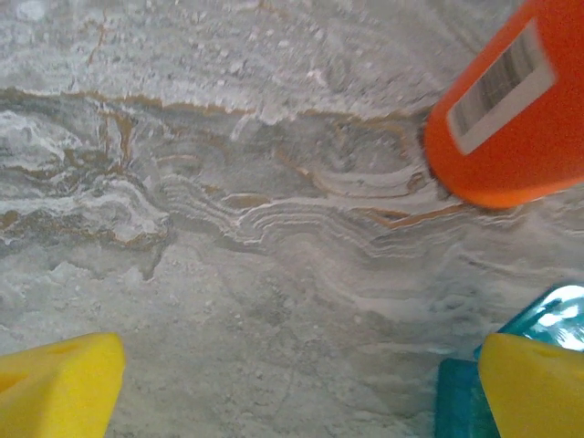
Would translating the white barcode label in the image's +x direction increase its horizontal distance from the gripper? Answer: yes
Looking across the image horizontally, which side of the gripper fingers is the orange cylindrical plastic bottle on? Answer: right
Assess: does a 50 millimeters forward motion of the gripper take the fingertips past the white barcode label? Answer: yes
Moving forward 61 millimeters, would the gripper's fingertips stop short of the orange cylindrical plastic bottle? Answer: no
